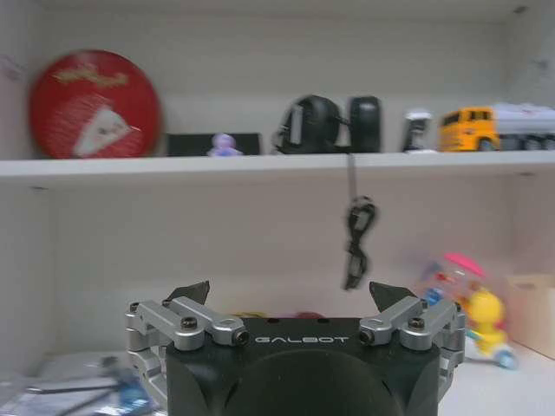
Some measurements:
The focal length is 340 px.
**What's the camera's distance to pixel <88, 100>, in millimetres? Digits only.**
562

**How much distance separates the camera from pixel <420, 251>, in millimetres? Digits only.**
708

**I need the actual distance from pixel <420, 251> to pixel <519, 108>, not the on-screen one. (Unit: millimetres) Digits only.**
313

